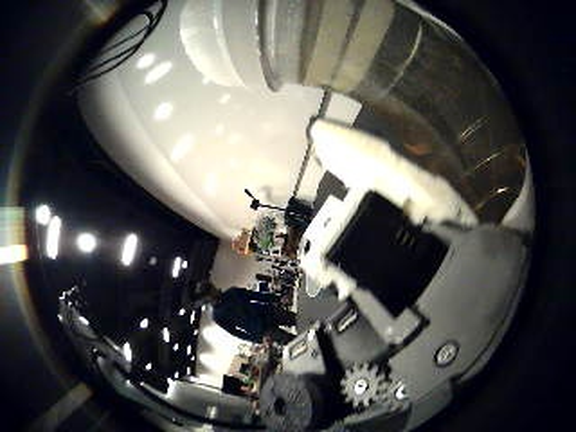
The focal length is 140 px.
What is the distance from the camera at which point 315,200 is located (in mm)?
908

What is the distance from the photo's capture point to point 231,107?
0.57 m

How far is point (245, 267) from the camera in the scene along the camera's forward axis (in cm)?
607.5

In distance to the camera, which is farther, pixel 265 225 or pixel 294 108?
pixel 265 225

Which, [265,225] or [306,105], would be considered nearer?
[306,105]

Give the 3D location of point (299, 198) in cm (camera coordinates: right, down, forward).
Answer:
(12.9, -12.9, 127.5)

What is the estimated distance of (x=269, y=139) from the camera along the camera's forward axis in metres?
0.74

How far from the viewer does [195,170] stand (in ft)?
4.02

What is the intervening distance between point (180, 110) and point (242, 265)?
6513mm

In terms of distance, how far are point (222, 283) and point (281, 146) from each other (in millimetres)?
6959

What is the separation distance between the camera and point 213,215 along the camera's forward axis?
267.0 centimetres

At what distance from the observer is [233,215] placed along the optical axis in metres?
2.29

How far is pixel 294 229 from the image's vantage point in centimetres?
161.8

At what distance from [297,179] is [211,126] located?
70.1 centimetres

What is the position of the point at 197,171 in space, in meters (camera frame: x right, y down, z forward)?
(-0.929, -0.427, 1.248)

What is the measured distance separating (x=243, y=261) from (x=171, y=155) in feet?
19.53

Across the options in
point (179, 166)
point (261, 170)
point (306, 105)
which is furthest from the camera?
point (179, 166)

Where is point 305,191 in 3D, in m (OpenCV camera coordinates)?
(0.161, -0.176, 1.140)

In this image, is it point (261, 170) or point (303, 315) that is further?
point (261, 170)

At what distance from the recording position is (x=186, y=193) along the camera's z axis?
1.93m

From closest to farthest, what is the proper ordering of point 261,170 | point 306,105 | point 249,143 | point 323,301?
point 323,301 < point 306,105 < point 249,143 < point 261,170

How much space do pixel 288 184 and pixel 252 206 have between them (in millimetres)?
435

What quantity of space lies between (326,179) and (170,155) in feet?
4.89
